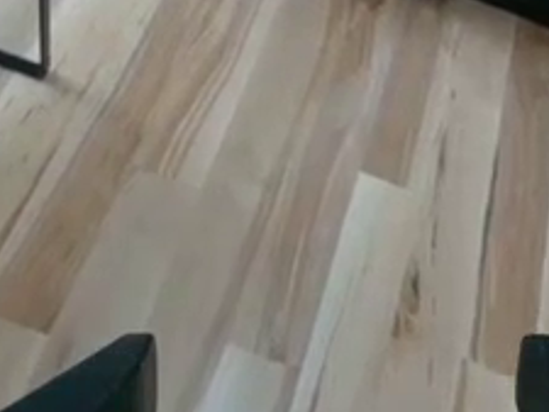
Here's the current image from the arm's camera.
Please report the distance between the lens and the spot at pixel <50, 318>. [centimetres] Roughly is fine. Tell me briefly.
I'd say 42 centimeters.
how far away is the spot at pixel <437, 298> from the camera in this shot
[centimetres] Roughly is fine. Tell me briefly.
Around 48 centimeters.
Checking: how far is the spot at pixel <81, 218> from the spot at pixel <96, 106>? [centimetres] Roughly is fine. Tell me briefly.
roughly 8 centimeters
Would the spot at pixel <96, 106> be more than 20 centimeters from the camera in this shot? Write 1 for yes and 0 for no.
1
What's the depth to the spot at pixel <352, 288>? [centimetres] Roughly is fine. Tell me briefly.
About 47 centimeters from the camera.
